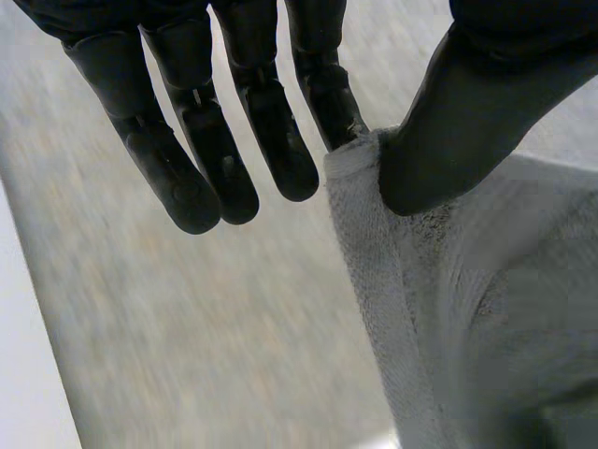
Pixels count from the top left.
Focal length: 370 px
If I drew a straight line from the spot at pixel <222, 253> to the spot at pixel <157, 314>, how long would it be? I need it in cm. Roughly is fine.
Around 13 cm, point to point.
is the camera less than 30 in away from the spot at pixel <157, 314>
yes
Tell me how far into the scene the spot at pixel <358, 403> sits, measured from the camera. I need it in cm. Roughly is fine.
It's 56 cm away.
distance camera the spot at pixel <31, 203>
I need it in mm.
567 mm from the camera.
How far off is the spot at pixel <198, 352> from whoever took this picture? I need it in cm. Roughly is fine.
It's 55 cm away.
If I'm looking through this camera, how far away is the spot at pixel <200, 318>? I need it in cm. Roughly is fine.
I'd say 56 cm.
